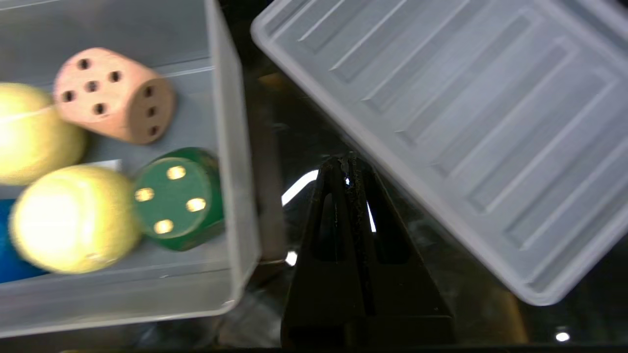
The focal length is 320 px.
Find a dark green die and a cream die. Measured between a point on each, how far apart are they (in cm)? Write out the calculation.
Dark green die: at (179, 199), depth ≈ 17.3 cm
Cream die: at (115, 95), depth ≈ 18.3 cm
Gap across the image ≈ 7.4 cm
Depth gap = 18.3 - 17.3 = 1.0 cm
Total distance = √(gap across the image² + depth gap²) = √(7.4² + 1.0²) = 7.5 cm
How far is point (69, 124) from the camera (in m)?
0.20
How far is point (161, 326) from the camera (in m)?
0.21
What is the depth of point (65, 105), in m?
0.18
